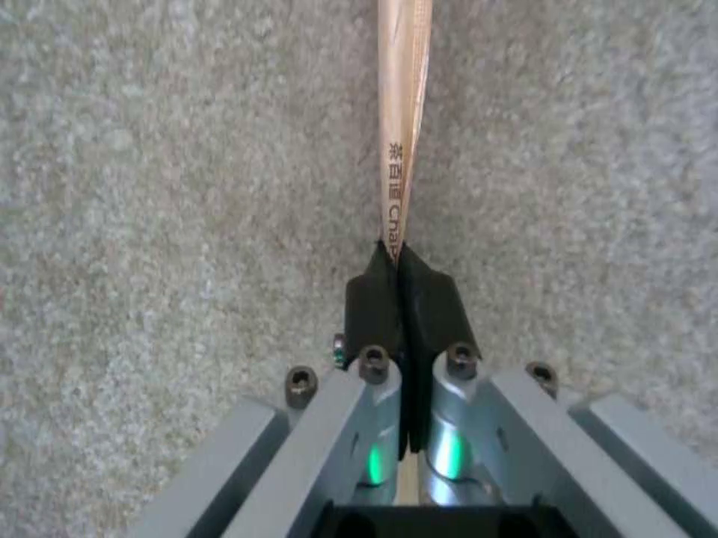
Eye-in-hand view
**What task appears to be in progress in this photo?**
Gripping a thin, tan item with printed lettering

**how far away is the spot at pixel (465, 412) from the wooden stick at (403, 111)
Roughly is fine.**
7 cm

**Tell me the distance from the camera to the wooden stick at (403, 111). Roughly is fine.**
11 cm

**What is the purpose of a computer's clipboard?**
It temporarily stores copied or cut data so that it can be pasted elsewhere.

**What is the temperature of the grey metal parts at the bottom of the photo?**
The temperature of the metal parts cannot be determined from the photo.

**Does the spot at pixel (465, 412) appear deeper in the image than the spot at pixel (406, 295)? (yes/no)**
no

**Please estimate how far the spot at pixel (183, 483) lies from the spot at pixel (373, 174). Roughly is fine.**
9 cm

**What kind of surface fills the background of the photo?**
A speckled, greyish-beige, carpet-like surface

